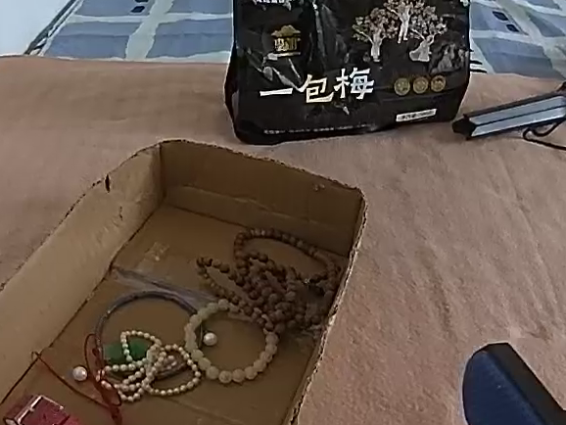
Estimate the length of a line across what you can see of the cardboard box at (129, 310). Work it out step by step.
Real size ~ 18.5 cm
Edge pixels: (24, 264), (305, 389)
Apparent size = sqrt((305 - 24)**2 + (389 - 264)**2) = 308 px
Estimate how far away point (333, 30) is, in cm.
52.1
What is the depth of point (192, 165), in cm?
45.2
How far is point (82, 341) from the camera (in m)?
0.372
